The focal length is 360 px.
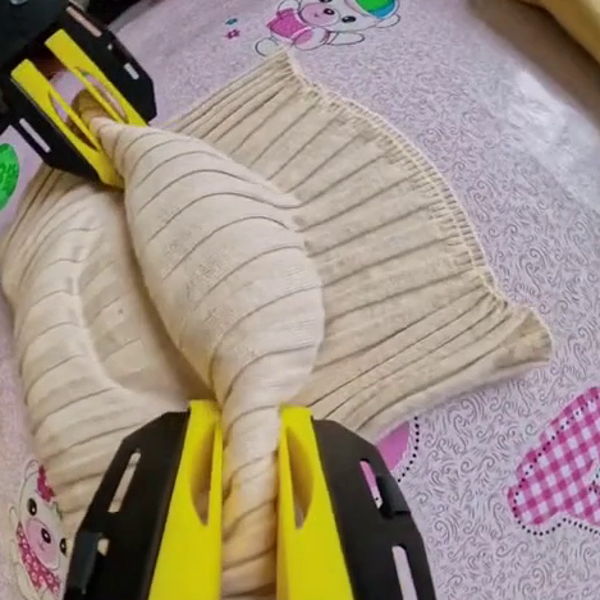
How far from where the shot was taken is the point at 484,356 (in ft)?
0.616

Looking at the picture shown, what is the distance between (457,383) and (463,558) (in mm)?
107

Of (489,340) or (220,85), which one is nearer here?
(489,340)

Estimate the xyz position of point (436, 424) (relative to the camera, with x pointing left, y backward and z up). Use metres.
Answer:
(-0.084, -0.200, -0.069)

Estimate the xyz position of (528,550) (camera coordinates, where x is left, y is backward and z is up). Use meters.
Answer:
(-0.148, -0.158, -0.136)

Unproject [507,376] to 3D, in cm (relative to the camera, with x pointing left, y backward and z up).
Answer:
(-12.5, -19.5, -3.8)

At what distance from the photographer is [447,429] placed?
197mm

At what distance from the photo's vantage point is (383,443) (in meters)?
0.199

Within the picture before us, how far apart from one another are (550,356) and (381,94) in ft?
0.778

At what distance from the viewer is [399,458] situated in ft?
0.651

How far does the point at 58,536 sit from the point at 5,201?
1.572 ft

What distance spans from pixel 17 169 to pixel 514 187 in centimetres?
62.3

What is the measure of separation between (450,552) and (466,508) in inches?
1.12

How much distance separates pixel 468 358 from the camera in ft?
0.620

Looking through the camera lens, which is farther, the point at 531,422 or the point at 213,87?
the point at 213,87

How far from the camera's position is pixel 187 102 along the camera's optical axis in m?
0.350

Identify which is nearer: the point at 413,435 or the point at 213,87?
the point at 413,435

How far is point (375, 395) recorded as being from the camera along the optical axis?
0.620 feet

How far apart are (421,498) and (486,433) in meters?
0.055

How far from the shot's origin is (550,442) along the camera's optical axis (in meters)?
0.179

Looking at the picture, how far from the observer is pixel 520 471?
178mm
